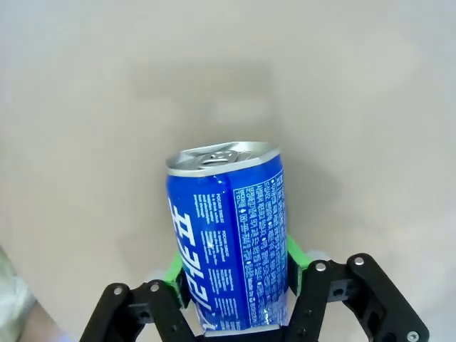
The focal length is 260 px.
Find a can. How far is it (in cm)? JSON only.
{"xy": [225, 187], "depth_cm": 9.0}
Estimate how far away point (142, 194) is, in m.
0.153
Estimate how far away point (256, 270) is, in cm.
9.9
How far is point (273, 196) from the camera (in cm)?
9.9
